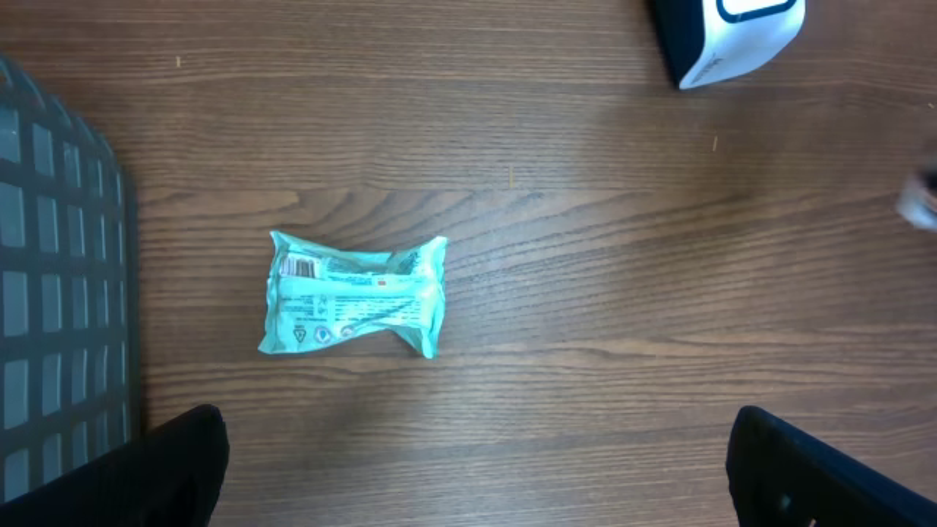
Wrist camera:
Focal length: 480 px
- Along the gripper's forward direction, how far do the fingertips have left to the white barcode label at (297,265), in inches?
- 8.6 in
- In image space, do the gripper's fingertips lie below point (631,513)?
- no
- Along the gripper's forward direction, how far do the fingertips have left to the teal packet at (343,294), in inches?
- 8.2 in
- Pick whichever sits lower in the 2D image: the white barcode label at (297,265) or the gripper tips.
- the gripper tips
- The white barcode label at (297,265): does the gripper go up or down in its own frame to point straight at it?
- down
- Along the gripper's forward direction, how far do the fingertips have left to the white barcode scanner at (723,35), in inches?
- 12.4 in
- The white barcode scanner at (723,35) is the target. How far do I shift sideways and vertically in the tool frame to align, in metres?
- 0.186 m right, 0.071 m up
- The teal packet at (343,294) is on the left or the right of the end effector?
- left
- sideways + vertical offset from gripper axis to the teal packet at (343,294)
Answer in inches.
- 3.4 in left, 3.4 in down
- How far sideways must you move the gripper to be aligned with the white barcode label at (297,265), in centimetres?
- 11.7 cm left
